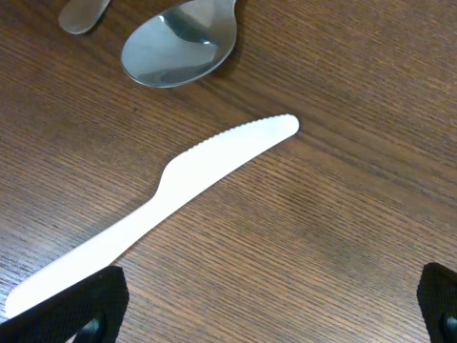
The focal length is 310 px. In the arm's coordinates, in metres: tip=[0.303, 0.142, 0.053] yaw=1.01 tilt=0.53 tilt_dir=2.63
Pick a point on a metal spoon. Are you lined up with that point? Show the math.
Metal spoon: pixel (177, 47)
Going straight down, the gripper lands at: (276, 246)
Gap right in the picture ≈ -0.050 m
Gap up in the picture ≈ 0.098 m
Picture right, in the arm's axes = (cos(yaw), sin(yaw)) = (cos(1.01), sin(1.01)) = (0.532, 0.847)
Picture up, in the arm's axes = (-sin(yaw), cos(yaw)) = (-0.847, 0.532)
Move = gap right × picture right + gap up × picture up = -0.050 × (0.532, 0.847) + 0.098 × (-0.847, 0.532) = (-0.110, 0.010) m
Target = tip + move = (0.303, 0.142) + (-0.110, 0.010) = (0.193, 0.152) m
Distance to move = √((-0.110)² + 0.010²) = 0.110 m
Lined up (within 0.02 m)? 0.110 ≥ 0.02, so no
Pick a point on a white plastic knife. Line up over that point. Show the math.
White plastic knife: pixel (211, 160)
Going straight down, the gripper lands at: (276, 246)
Gap right in the picture ≈ -0.035 m
Gap up in the picture ≈ 0.044 m
Picture right, in the arm's axes = (cos(yaw), sin(yaw)) = (cos(1.01), sin(1.01)) = (0.532, 0.847)
Picture up, in the arm's axes = (-sin(yaw), cos(yaw)) = (-0.847, 0.532)
Move = gap right × picture right + gap up × picture up = -0.035 × (0.532, 0.847) + 0.044 × (-0.847, 0.532) = (-0.056, -0.006) m
Target = tip + move = (0.303, 0.142) + (-0.056, -0.006) = (0.247, 0.136) m
Distance to move = √((-0.056)² + (-0.006)²) = 0.056 m
Already lined up (within 0.02 m)? 0.056 ≥ 0.02, so no
